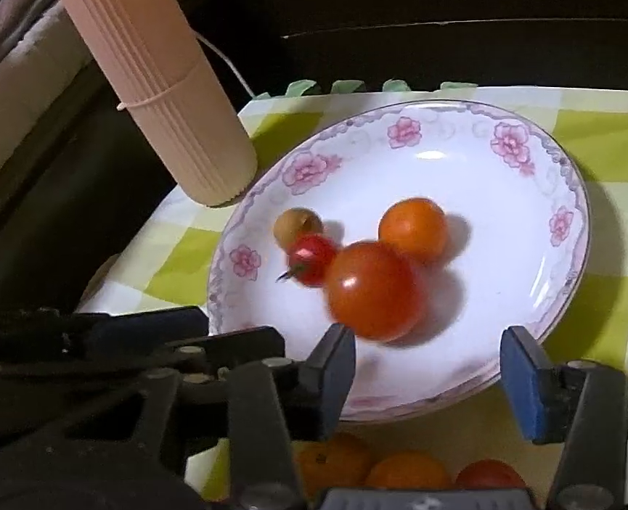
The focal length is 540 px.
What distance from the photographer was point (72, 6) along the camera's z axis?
253 millimetres

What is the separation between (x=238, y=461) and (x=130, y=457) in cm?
1.5

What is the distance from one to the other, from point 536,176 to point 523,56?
8.22 inches

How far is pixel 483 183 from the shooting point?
0.263 m

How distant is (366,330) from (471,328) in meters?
0.046

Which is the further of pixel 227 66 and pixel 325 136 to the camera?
pixel 227 66

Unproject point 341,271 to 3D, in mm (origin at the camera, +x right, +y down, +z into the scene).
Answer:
(11, 7, 223)

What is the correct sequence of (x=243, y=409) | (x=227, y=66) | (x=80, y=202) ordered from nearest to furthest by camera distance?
(x=243, y=409), (x=80, y=202), (x=227, y=66)

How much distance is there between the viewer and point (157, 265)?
350 mm

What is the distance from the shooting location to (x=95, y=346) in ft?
0.630

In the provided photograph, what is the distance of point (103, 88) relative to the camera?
0.430 metres

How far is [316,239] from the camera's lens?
0.872 feet

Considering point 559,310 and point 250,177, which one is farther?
point 250,177

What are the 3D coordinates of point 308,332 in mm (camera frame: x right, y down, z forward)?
(-3, 37, 260)

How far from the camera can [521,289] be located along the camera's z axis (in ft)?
0.719

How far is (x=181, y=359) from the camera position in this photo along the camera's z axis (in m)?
0.152

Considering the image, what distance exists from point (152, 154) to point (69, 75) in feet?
0.361

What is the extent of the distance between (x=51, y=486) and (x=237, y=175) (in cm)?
30.0

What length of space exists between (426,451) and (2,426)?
6.41 inches

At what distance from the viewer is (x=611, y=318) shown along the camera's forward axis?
0.204m

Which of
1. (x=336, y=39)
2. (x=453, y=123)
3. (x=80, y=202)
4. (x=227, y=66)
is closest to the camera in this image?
(x=453, y=123)

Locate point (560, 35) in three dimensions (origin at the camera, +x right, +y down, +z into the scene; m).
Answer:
(0.187, -0.171, 0.365)

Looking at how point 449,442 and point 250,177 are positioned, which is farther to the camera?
point 250,177
